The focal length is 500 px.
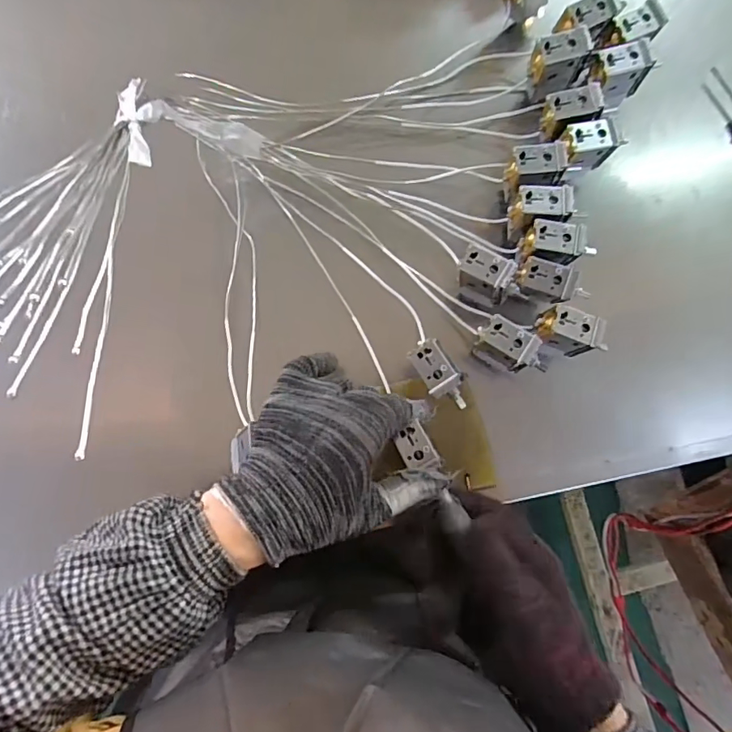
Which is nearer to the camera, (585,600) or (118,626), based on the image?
(118,626)

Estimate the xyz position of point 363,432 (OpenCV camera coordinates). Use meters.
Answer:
(-0.002, 0.040, 0.300)

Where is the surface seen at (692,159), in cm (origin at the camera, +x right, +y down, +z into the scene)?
(31.4, -19.8, 48.4)

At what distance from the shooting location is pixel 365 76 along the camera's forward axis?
47.8cm

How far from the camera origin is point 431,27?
1.521ft

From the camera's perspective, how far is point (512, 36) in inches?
18.41

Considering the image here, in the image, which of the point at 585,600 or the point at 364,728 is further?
the point at 585,600

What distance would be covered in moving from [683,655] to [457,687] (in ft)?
3.929

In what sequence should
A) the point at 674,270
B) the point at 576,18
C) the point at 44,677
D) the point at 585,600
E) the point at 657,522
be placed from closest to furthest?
the point at 44,677
the point at 576,18
the point at 674,270
the point at 657,522
the point at 585,600

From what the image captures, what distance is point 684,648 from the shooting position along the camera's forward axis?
44.63 inches

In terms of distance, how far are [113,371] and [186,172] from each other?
0.603 feet

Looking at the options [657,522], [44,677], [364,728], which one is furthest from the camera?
[657,522]

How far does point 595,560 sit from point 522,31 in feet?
3.147

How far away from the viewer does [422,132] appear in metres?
0.443

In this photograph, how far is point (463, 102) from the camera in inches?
17.41

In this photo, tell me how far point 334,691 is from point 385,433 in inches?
5.42

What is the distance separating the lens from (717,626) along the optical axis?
0.560 metres

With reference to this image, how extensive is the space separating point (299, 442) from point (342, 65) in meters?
0.378

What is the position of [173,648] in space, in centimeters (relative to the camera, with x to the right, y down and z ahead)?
(-10.5, 15.4, 27.4)

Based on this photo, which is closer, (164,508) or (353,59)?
(164,508)

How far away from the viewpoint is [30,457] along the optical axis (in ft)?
1.384

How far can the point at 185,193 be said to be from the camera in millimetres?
440

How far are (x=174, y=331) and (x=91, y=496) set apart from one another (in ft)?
0.521
